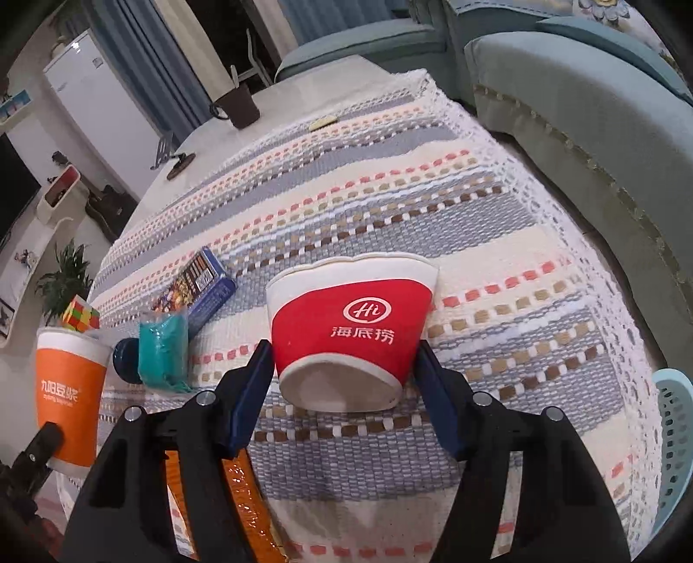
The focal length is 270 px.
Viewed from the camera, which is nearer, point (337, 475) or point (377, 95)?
point (337, 475)

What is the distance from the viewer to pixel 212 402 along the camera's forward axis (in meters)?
0.069

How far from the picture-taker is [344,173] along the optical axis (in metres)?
0.228

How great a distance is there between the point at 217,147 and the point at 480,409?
0.609 metres

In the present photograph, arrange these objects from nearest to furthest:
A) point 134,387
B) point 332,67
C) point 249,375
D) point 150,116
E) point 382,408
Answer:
point 249,375
point 382,408
point 134,387
point 332,67
point 150,116

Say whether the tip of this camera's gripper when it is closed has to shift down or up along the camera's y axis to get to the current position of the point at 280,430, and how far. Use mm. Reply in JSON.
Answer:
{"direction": "down", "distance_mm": 44}

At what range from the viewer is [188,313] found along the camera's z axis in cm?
17.4

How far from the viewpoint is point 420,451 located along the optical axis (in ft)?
0.327

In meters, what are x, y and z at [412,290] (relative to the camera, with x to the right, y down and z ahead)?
(0.030, 0.004, 0.120)

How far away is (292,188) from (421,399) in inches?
8.48

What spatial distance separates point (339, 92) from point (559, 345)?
50.9cm

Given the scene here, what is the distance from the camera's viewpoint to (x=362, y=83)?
412 millimetres

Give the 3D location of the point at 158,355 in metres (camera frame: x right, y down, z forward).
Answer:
(-0.125, 0.049, 0.142)

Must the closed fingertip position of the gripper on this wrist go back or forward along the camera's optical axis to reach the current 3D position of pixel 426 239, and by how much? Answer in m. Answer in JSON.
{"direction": "forward", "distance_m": 0.031}

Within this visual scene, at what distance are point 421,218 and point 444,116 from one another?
0.542ft

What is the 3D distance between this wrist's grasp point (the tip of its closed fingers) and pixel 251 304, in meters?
0.088

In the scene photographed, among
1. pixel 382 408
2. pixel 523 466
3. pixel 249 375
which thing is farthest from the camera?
pixel 382 408

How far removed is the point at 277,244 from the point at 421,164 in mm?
135

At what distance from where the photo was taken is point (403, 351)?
100 mm

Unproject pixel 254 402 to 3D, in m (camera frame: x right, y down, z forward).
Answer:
(-0.032, 0.042, 0.083)

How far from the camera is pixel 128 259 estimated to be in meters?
0.333

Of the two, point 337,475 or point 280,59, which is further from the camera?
point 280,59

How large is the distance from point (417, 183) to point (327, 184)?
81 mm

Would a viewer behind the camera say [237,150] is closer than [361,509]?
No

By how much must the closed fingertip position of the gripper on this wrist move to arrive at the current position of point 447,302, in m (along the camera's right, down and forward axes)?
(0.053, -0.026, 0.006)

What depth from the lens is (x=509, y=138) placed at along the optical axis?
0.730m

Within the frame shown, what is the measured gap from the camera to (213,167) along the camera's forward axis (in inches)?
15.64
